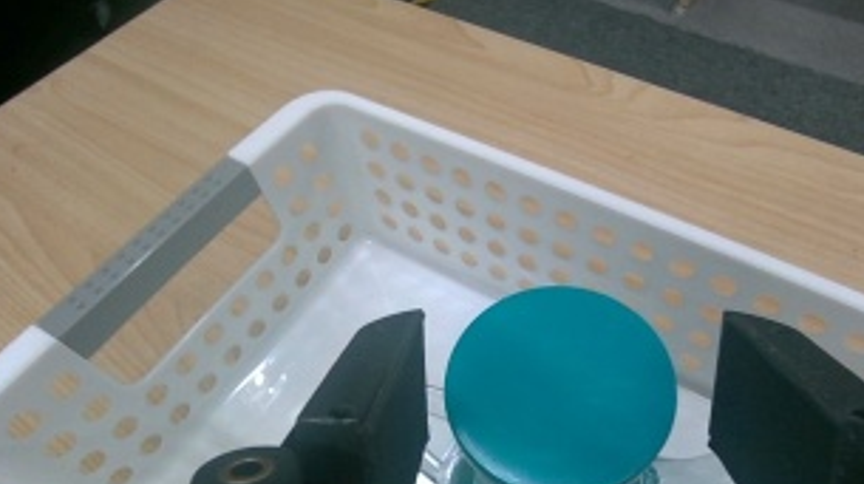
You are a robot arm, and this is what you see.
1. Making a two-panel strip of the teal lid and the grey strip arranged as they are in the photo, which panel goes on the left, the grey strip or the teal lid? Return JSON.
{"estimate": "the grey strip"}
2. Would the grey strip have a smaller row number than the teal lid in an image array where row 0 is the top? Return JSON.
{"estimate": "yes"}
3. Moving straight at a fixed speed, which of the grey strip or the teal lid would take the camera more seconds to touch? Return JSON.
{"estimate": "the grey strip"}
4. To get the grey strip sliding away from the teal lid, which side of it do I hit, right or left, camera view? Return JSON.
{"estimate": "right"}
